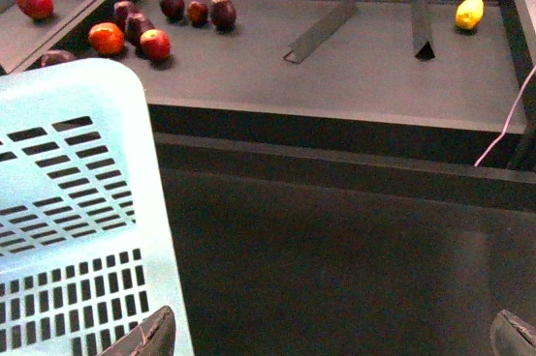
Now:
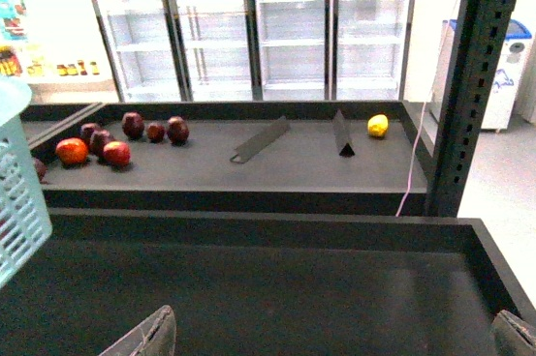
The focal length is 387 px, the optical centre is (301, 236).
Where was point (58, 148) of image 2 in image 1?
[91, 35]
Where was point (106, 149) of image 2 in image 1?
[143, 39]
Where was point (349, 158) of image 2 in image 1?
[427, 62]
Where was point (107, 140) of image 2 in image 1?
[143, 28]
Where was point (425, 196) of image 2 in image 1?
[522, 137]
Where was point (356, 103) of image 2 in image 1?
out of view
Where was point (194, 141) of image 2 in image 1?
[242, 27]
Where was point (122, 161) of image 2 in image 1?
[162, 54]
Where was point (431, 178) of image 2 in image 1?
[535, 119]
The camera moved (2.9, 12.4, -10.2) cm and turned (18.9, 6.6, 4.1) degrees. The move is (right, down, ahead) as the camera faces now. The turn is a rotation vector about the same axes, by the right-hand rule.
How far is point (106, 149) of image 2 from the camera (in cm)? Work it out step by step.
Same point in image 1: (143, 39)
Lens distortion: small
With the camera's turn undone = (143, 39) rotated by (-18.9, -6.6, -4.1) degrees = (98, 187)
Parallax in y = 187 − 149 = 38 px
Pixels from centre = 187 − 236 = -49 px
Depth = (focal length × move down − pixels from centre × move ahead) / parallax = (387 × 12.4 − (-49) × (-10.2)) / 38 = (4798.8 − 499.8) / 38 = 4299 / 38 = 113.1 cm
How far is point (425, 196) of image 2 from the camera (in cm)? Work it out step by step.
Same point in image 1: (522, 137)
Lens distortion: small
With the camera's turn undone = (522, 137) rotated by (-18.9, -6.6, -4.1) degrees = (458, 256)
Parallax in y = 256 − 196 = 60 px
Pixels from centre = 256 − 236 = 20 px
Depth = (focal length × move down − pixels from centre × move ahead) / parallax = (387 × 12.4 − 20 × (-10.2)) / 60 = (4798.8 − (-204)) / 60 = 5002.8 / 60 = 83.4 cm
